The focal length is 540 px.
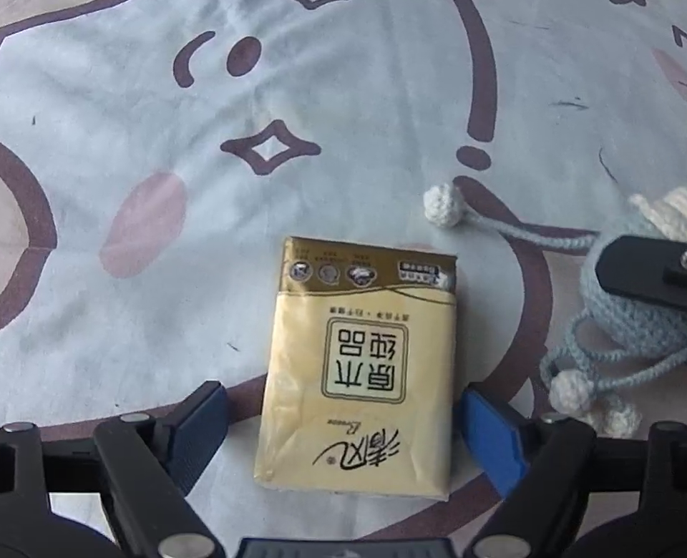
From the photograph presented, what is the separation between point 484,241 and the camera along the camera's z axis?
198 mm

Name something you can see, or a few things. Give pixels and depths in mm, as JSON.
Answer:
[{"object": "bear-print sheet", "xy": [74, 91], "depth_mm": 207}]

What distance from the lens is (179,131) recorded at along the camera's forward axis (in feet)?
0.665

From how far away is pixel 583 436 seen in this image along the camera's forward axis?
9.2 cm

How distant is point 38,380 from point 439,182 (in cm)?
16.6

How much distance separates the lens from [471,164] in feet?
0.695

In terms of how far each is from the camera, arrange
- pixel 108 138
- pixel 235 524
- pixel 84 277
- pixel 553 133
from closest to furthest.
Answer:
pixel 235 524 < pixel 84 277 < pixel 108 138 < pixel 553 133

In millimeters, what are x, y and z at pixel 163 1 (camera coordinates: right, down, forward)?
(-91, -140, 234)

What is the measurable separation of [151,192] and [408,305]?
4.24 inches

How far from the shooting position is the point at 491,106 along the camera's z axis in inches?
8.93

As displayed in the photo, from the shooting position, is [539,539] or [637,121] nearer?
[539,539]

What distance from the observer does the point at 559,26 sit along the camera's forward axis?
0.855ft

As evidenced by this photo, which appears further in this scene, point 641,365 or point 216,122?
point 216,122

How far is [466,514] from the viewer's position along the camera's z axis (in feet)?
0.522

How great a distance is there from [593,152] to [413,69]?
92 mm

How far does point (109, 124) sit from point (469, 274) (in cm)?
15.7

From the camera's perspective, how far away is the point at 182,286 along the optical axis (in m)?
0.177

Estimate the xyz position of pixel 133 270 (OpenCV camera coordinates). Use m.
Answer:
(-0.073, -0.003, 0.177)
